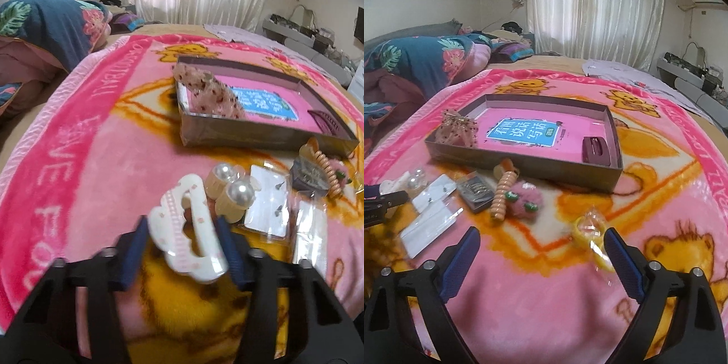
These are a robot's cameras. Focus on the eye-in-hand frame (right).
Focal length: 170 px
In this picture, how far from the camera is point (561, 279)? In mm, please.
~136 millimeters
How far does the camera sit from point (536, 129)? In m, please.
~0.308 meters
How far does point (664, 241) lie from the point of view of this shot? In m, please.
~0.160 meters
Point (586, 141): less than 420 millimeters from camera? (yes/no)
yes
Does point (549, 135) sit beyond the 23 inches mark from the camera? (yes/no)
no
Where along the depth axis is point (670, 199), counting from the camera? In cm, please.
~20.6 centimeters
